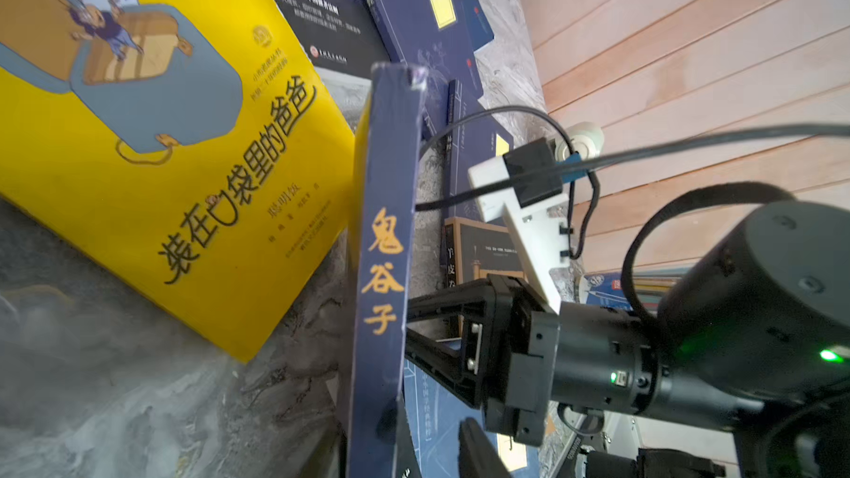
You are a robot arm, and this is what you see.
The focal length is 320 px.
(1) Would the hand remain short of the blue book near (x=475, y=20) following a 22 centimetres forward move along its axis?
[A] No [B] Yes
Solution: [B]
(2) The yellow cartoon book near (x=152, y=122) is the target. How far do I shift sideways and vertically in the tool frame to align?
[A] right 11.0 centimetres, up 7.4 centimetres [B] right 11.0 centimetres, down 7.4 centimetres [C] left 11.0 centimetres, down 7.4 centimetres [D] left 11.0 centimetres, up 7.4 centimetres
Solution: [D]
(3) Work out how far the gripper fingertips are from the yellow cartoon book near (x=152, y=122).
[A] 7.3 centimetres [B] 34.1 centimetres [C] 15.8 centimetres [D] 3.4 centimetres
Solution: [C]
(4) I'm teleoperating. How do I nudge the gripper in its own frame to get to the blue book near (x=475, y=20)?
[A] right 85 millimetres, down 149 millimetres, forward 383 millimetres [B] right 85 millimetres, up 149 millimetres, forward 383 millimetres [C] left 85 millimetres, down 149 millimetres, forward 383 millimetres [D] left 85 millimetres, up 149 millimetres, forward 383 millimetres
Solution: [B]
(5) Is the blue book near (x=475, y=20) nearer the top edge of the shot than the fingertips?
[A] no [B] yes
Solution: [B]
